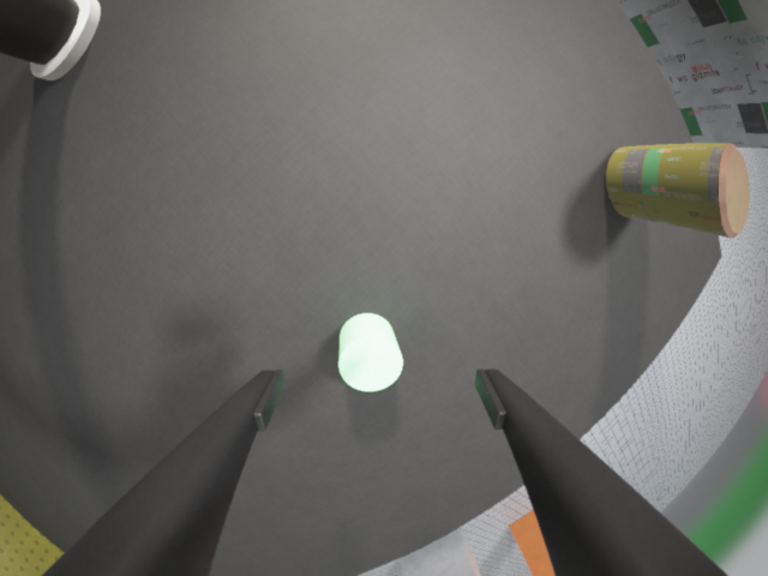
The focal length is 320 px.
Which way and how far, horizontally and vertically, to line the fingers up with the can near (682,186)? Measure in cm. right 20.5 centimeters, then up 8.6 centimeters
Is the spot at pixel (317,189) leftward or rightward of the gripper? left
Ignoring left-right and up-down, how far ahead of the fingers along the gripper's pointing direction is the can near (682,186)? Measure in cm. 5.9 centimeters
The spot at pixel (221,395): lateral and vertical shift needed to align the TCP? Measure in cm. left 13.6 centimeters, then down 9.5 centimeters
How far should the end effector advance along its axis to be level with the cylinder near (369,353)? Measure in cm. 8.3 centimeters
